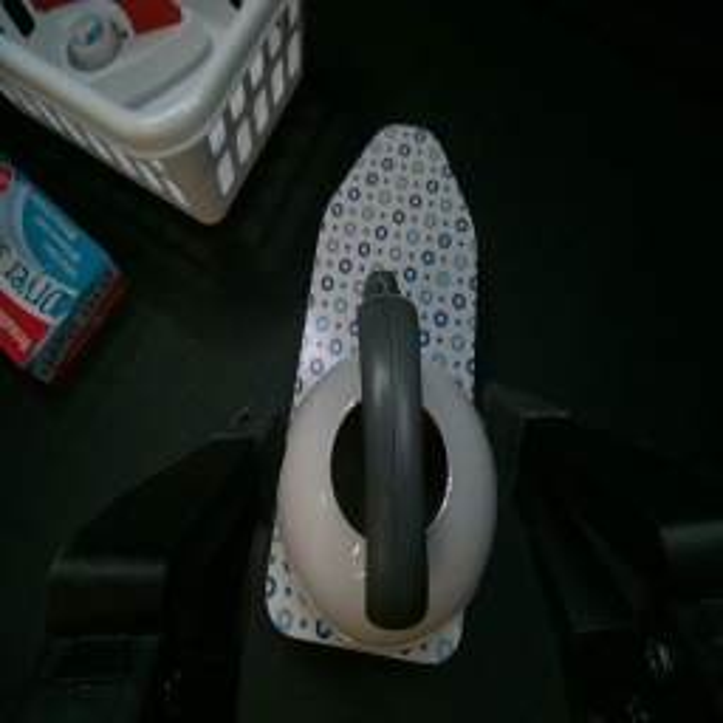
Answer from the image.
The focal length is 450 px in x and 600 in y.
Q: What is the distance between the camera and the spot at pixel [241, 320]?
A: 13.5 inches
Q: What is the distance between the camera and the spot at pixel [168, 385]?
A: 13.0 inches
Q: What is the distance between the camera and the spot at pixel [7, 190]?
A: 13.6 inches
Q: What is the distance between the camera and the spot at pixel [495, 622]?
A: 10.9 inches
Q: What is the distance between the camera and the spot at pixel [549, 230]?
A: 14.2 inches
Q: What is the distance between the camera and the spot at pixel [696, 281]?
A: 13.5 inches
